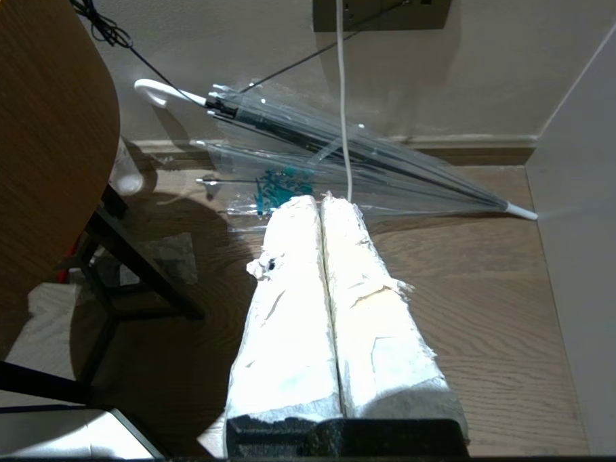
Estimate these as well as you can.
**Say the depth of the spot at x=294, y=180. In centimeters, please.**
approx. 76.7 cm

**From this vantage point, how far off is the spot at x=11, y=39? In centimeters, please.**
approx. 24.0 cm

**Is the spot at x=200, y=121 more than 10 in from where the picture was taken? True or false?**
true

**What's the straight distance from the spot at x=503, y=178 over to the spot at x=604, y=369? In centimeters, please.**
approx. 36.3 cm

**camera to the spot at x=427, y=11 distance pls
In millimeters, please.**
approx. 562 mm

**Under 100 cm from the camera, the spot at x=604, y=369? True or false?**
true

